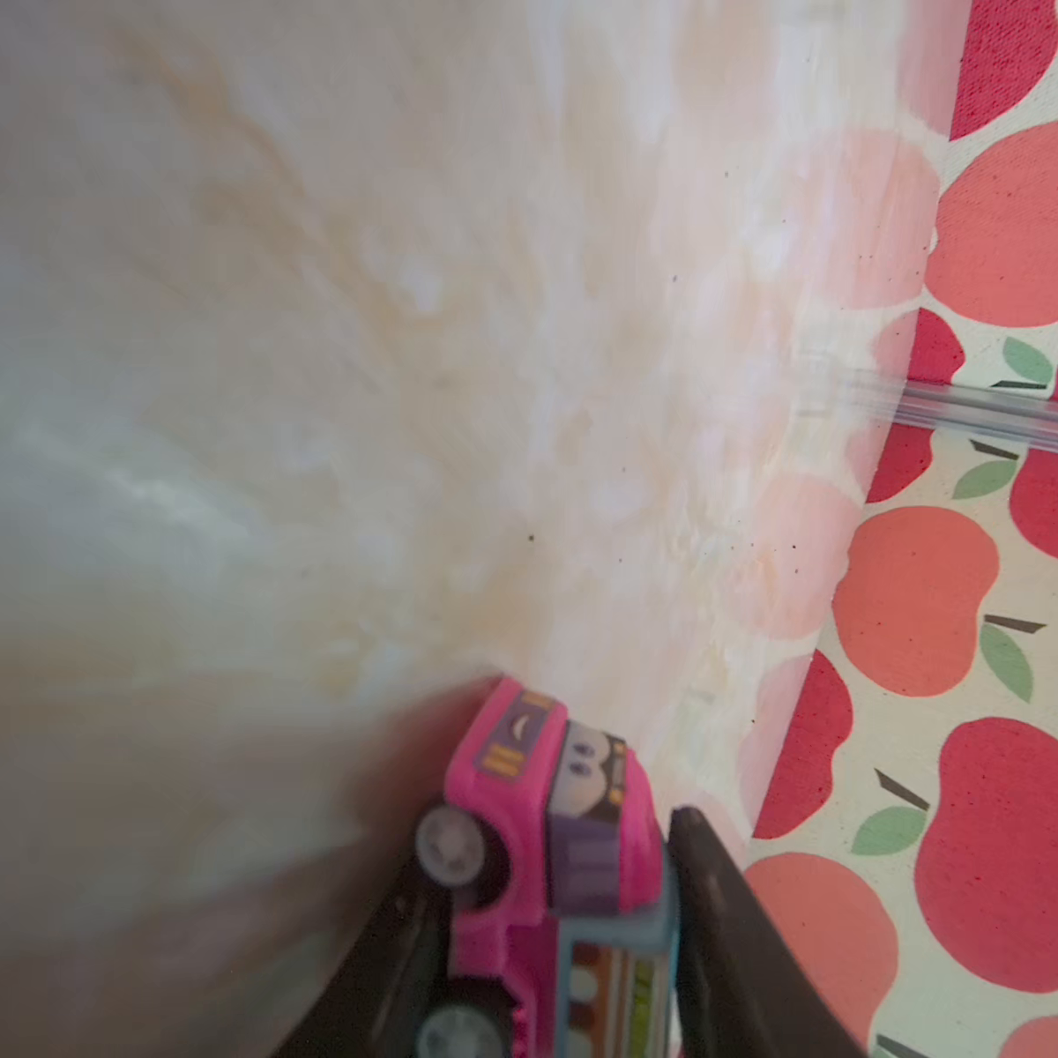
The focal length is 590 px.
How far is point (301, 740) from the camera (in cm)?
6.7
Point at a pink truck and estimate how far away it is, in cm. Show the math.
Pixel: (540, 839)
Edge pixels: (421, 867), (670, 867)
Apparent span = 670 − 421 = 249 px
Physical span ≈ 3.2 cm
Depth = focal length × physical span / apparent span = 590 × 3.2 / 249 = 7.6 cm
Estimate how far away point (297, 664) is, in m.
0.064
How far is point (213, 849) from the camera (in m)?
0.061
